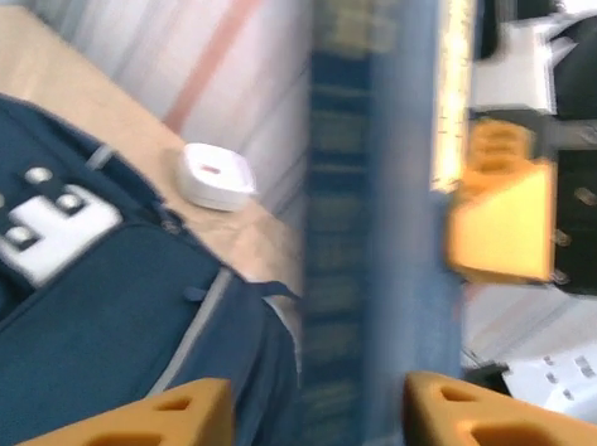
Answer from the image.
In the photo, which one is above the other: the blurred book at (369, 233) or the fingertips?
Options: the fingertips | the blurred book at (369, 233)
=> the blurred book at (369, 233)
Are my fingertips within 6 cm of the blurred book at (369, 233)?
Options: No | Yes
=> Yes
